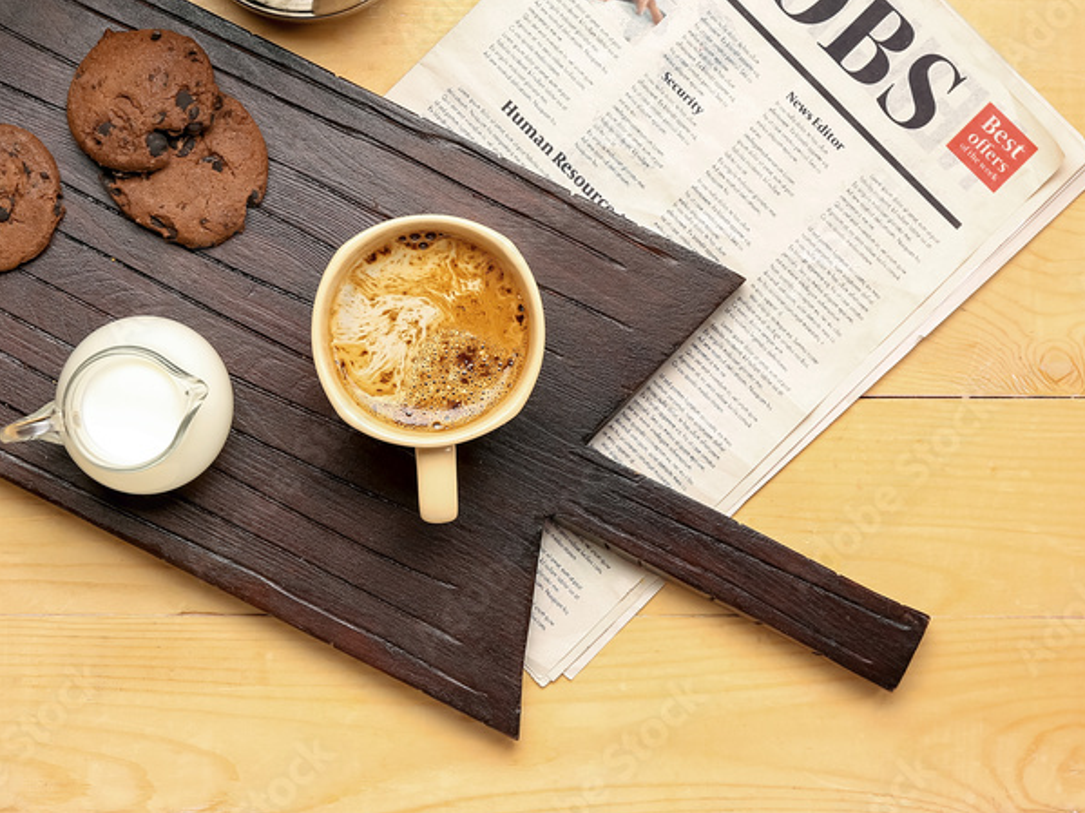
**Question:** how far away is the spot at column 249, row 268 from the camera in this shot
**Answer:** 25.4 inches.

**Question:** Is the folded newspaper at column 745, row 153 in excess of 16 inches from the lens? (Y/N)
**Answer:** Y.

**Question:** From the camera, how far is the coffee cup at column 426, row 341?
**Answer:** 24.3 inches.

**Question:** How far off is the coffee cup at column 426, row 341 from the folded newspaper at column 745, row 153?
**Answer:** 6.3 inches.

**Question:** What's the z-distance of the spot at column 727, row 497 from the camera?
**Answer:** 26.3 inches.

